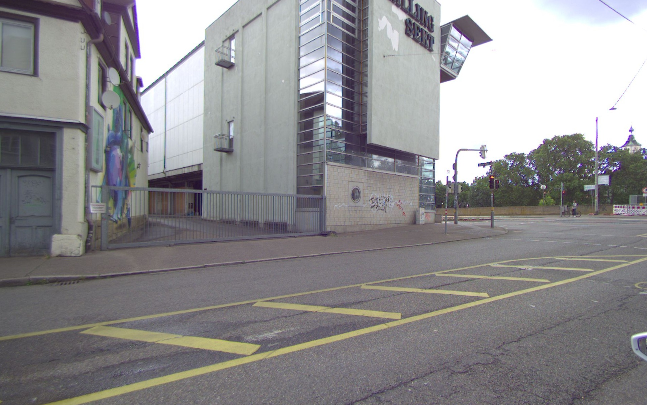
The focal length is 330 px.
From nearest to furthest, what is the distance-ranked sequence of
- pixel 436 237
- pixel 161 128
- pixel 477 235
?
1. pixel 436 237
2. pixel 477 235
3. pixel 161 128

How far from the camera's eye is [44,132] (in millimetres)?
9363

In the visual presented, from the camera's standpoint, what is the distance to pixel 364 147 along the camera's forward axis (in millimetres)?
19999

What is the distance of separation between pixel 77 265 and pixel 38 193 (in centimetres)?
305

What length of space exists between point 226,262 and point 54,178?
5.32 meters

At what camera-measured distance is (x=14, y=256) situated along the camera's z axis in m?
8.71

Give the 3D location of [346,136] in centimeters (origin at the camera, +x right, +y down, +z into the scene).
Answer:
(123, -397, 2004)

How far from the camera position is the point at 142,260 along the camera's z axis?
883 centimetres

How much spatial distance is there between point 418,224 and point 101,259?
16702 mm

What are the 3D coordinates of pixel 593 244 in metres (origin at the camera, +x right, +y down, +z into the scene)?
(9.06, 1.28, 11.22)

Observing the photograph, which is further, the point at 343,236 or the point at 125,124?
the point at 125,124

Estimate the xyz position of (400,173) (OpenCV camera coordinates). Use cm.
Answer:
(507, -204, 2271)

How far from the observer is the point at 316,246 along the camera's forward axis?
1176cm

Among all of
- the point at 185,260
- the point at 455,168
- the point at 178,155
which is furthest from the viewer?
the point at 178,155

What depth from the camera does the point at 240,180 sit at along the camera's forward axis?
2341 centimetres

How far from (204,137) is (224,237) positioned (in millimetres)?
16429

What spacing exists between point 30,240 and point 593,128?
5130 cm

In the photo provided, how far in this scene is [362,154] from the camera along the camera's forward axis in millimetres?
19816

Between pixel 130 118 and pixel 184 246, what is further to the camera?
pixel 130 118

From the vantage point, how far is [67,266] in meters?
7.80

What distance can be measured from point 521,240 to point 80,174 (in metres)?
15.4

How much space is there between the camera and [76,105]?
9.53 metres
